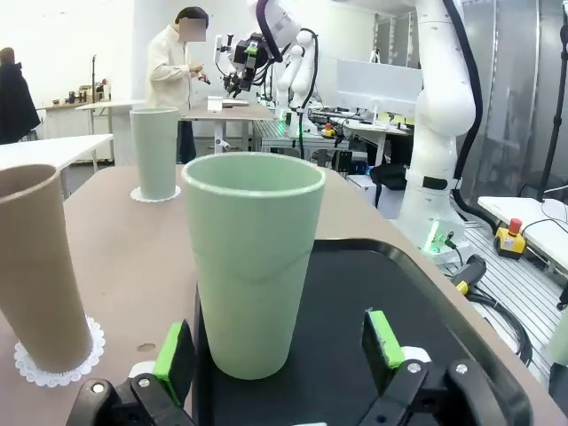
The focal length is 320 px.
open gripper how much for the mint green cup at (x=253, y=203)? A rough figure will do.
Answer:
3 inches
